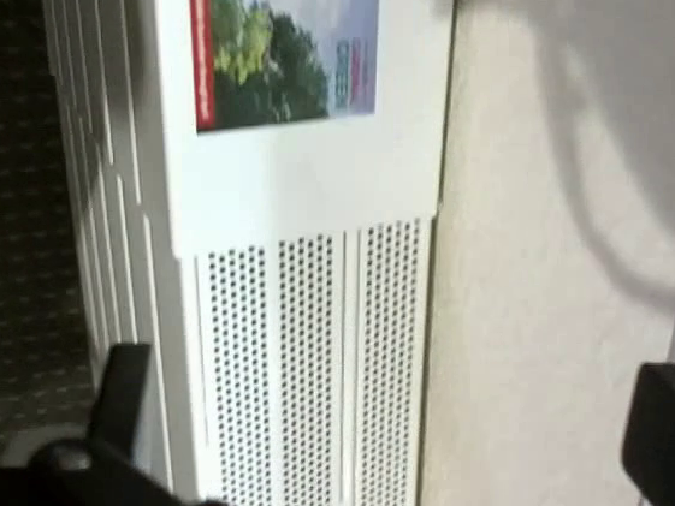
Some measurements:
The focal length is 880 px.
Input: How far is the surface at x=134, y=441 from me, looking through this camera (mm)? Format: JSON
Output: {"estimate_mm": 123}
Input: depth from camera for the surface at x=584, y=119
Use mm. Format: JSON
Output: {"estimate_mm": 305}
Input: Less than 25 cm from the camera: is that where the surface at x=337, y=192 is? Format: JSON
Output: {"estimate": false}
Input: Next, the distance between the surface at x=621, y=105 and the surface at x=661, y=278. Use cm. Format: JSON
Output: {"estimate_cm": 5.5}
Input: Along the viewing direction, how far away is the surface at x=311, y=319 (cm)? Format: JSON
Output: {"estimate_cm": 40.0}
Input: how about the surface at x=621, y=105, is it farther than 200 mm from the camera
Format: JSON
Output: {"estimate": true}
